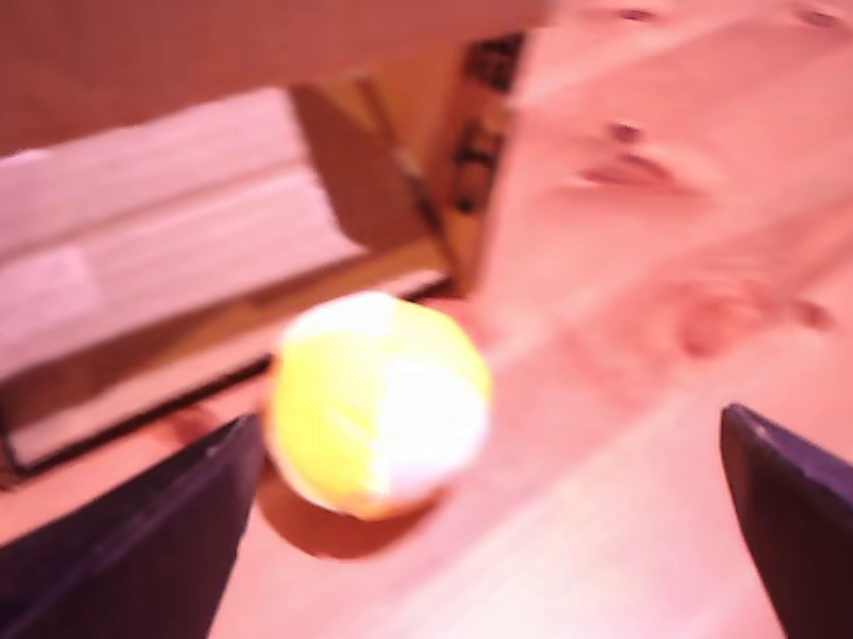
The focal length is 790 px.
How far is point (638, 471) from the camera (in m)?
0.228
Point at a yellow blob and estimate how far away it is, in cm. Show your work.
Pixel: (379, 408)
Endpoints: (357, 515), (401, 302)
Size in the image = sqrt((401 - 357)**2 + (515 - 302)**2) = 217 px
Real size ~ 5.2 cm
Distance = focal length * real size / size in the image = 790 * 5.2 / 217 = 18.9 cm
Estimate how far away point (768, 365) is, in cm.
26.2
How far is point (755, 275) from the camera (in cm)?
29.1
